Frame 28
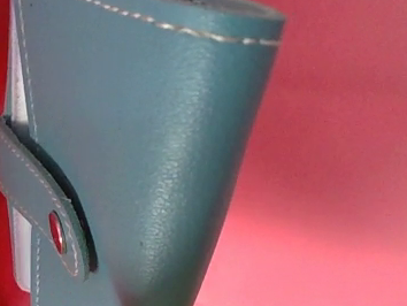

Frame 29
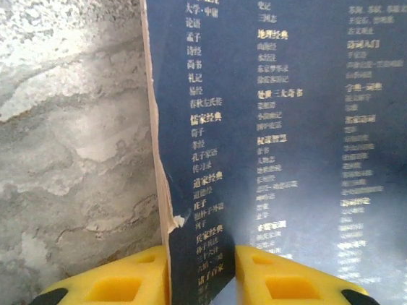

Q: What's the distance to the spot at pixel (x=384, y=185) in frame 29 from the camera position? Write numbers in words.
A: eleven centimetres
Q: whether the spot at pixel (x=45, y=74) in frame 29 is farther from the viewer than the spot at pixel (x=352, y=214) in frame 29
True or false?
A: false
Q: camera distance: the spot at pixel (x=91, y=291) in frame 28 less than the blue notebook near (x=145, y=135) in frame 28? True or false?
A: false
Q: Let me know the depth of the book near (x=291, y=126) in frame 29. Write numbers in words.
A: ten centimetres
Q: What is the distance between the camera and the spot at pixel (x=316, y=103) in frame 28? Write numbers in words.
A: seventeen centimetres
